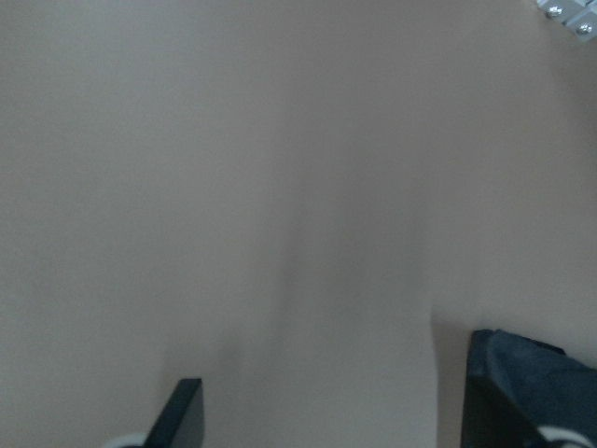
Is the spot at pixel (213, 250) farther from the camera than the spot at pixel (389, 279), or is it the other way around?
spot at pixel (389, 279)
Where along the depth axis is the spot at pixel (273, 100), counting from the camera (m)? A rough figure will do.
0.24
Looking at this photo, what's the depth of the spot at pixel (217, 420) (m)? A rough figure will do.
0.20
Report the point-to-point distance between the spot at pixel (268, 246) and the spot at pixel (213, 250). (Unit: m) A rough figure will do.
0.03
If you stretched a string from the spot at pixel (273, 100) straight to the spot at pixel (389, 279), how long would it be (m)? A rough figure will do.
0.12
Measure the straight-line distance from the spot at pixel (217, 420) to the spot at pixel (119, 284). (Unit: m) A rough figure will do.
0.08
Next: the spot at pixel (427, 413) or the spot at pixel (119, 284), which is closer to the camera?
spot at pixel (119, 284)
